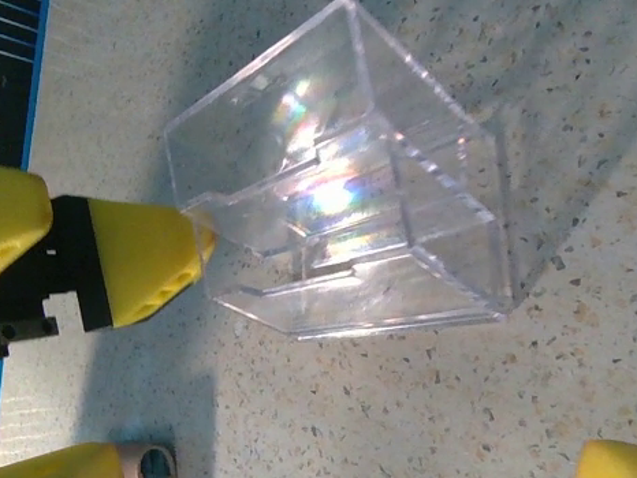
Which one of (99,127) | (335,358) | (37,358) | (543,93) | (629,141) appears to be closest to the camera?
(629,141)

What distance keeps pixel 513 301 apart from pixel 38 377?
19.54 inches

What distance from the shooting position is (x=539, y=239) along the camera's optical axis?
158 mm

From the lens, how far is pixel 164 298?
23.7 centimetres

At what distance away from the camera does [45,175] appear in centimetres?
55.7

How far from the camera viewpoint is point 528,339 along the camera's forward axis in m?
0.157

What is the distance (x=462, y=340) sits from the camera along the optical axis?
174 millimetres

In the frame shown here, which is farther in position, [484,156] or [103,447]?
[484,156]

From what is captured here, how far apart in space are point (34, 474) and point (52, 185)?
1.702 ft

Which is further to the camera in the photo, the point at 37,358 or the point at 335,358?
the point at 37,358

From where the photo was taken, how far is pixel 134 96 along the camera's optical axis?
40.4cm

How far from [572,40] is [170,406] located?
0.278 meters

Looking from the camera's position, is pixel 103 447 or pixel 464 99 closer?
pixel 103 447

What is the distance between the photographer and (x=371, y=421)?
200 millimetres

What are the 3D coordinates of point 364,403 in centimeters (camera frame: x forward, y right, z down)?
(20.3, 1.8, 6.4)

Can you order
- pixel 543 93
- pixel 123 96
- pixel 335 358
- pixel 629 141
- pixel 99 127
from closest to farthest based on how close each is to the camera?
pixel 629 141 < pixel 543 93 < pixel 335 358 < pixel 123 96 < pixel 99 127

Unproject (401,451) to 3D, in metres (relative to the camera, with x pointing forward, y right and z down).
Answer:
(0.188, 0.030, 0.077)

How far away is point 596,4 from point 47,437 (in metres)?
0.525

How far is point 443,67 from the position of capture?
193 mm

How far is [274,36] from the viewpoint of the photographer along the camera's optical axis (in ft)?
0.905

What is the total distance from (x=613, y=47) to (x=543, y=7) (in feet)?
0.093

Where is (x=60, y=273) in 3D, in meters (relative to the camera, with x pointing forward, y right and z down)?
(0.241, -0.114, 0.016)

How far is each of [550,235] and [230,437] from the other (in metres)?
0.189
